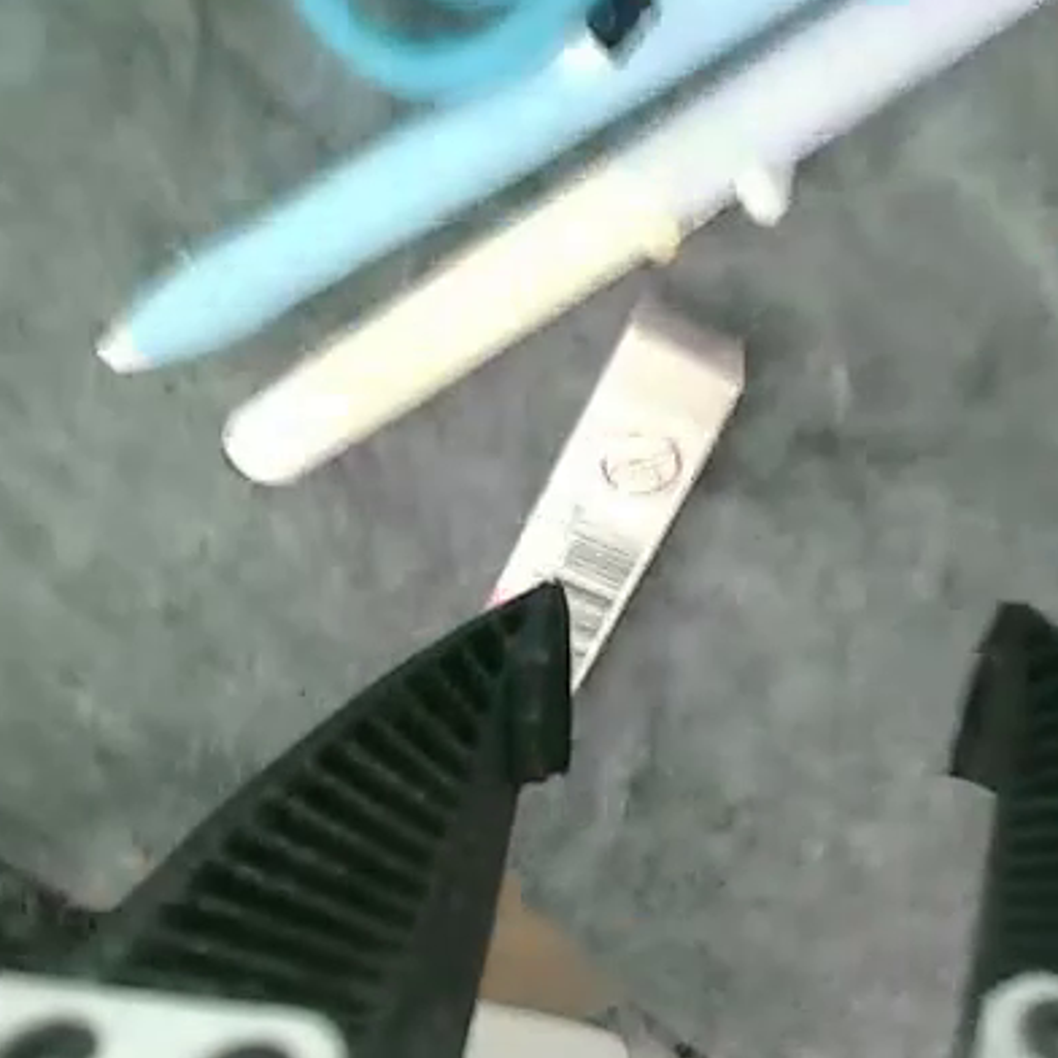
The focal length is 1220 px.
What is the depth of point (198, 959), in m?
0.082
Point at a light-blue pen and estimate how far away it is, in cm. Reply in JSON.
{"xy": [519, 141], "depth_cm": 14.9}
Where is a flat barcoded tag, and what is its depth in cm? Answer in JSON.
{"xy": [611, 489], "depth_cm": 16.5}
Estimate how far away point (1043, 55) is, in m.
0.150
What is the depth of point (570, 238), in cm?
15.1
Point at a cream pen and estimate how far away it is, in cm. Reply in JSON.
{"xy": [446, 346], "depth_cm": 15.7}
